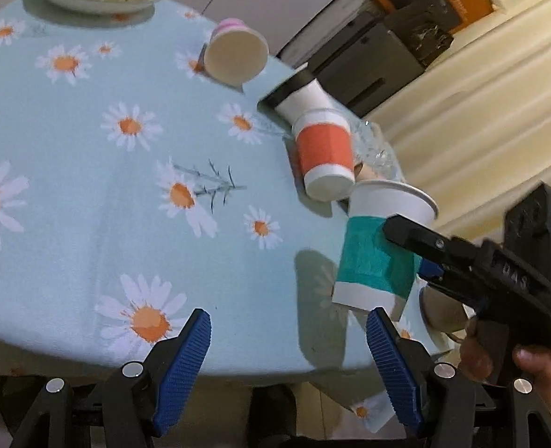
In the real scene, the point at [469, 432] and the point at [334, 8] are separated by 67 in, point to point.
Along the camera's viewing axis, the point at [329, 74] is 45 in out.
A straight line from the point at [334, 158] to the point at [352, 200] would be 4 in long.
